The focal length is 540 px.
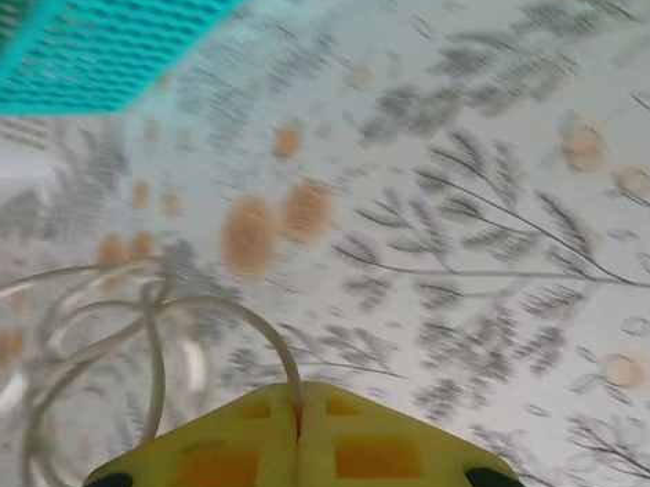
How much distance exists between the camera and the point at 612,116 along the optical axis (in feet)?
0.55

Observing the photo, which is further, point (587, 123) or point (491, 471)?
point (587, 123)

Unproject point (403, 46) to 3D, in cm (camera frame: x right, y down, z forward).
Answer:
(3.2, -8.1, 22.0)

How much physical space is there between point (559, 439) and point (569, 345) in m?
0.03

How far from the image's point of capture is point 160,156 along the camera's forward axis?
337 mm

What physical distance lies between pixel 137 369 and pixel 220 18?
0.711ft

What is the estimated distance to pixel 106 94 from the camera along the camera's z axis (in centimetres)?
33.7

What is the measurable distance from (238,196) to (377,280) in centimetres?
10.0

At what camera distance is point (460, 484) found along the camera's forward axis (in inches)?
2.50

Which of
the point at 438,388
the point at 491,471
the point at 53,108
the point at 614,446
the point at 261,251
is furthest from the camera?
the point at 53,108

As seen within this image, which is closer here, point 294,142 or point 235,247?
point 294,142

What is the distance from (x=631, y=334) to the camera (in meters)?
0.16

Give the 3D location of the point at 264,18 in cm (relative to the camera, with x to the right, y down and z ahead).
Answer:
(-3.3, -12.1, 28.1)

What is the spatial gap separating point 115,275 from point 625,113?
0.31 meters

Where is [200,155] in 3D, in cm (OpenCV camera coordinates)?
(-7.2, -5.1, 30.8)

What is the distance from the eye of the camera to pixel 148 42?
291 millimetres

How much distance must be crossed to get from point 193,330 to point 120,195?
0.423 ft

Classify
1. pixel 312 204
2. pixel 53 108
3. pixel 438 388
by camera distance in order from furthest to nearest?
pixel 53 108 > pixel 312 204 > pixel 438 388

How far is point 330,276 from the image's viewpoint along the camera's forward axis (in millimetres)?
236

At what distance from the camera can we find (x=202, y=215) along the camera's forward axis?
303mm

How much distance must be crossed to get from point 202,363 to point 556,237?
19.2 centimetres

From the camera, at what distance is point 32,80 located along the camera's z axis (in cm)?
28.8

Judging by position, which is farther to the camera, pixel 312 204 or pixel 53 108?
pixel 53 108
